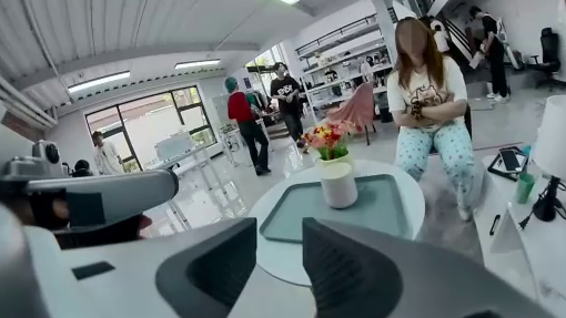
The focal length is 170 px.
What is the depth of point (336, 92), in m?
3.742
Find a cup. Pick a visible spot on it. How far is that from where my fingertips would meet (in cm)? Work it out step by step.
Where the fingertips would meet: at (267, 214), depth ≈ 10.7 cm
Cup: at (340, 185), depth ≈ 36.5 cm
Forward = object depth − fingertip depth = 36.5 − 10.7 = 25.8 cm
Right of the fingertips ≈ 15.0 cm
Down from the fingertips ≈ 6.1 cm
Distance = √(forward² + right² + down²) = √(25.8² + 15.0² + 6.1²) = 30.5 cm
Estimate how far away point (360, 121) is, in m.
2.213
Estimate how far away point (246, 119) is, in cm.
254.3
